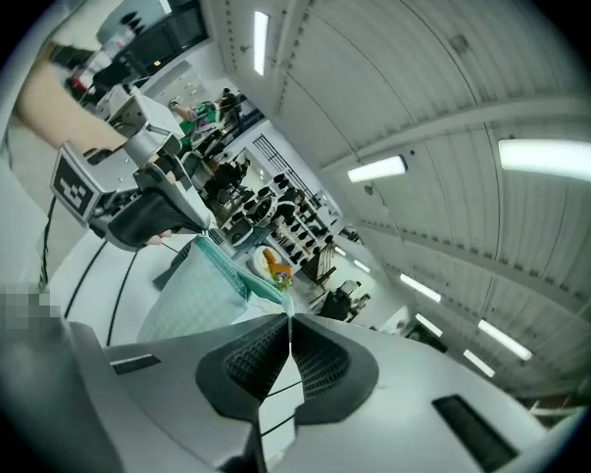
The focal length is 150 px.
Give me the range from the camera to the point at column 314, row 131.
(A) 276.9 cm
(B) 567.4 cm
A
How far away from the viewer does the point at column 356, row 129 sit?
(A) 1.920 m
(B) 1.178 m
A
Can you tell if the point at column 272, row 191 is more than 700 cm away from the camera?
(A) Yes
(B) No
B
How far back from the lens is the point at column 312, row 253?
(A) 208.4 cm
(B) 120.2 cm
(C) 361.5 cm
C
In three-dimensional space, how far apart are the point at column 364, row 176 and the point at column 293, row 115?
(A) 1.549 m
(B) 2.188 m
B
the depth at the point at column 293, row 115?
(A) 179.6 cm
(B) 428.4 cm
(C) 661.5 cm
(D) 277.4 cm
D
